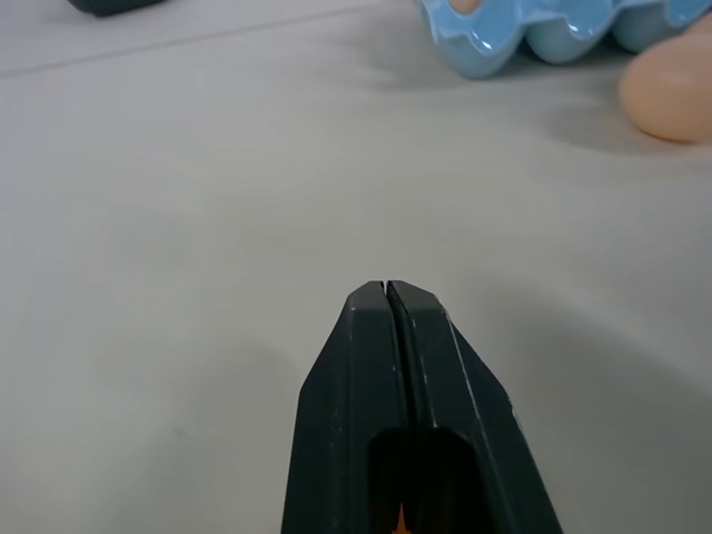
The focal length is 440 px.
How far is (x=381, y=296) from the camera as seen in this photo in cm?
8.3

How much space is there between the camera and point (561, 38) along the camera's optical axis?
0.702 feet

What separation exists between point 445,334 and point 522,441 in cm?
1.9

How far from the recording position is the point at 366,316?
73mm

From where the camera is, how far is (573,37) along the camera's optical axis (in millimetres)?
212

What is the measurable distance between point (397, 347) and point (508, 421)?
19 millimetres

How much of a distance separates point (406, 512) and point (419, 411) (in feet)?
0.065

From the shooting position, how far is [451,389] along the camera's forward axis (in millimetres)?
62

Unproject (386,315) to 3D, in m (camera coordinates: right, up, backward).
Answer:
(0.006, -0.008, -0.074)

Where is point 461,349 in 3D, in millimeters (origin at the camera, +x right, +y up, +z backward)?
(17, -13, -69)

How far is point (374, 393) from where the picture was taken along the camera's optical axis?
60mm

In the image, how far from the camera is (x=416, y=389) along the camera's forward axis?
0.063 m

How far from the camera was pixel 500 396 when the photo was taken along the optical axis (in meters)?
0.064

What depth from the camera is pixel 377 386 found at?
0.061m

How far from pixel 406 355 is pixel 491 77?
22.6cm

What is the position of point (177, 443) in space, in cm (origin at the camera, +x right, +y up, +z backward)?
(-4.4, -4.4, -11.0)
